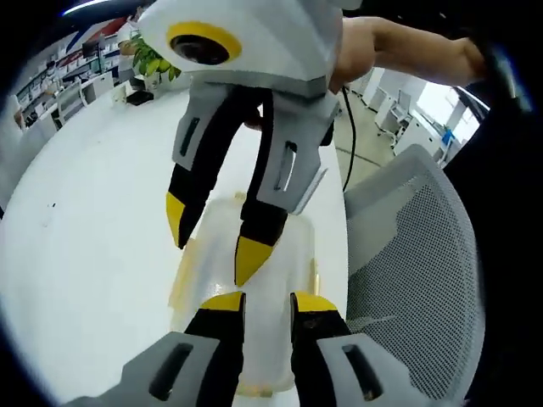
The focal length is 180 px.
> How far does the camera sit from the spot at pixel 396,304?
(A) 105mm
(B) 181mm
B
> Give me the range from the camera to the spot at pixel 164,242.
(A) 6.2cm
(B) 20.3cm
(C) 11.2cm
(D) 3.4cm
B
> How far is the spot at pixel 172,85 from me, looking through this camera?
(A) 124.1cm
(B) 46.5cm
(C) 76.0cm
B
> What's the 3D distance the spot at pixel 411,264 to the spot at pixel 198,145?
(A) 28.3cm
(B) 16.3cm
A
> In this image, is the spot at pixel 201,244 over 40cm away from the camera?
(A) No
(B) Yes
A
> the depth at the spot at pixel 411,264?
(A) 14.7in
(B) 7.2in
B
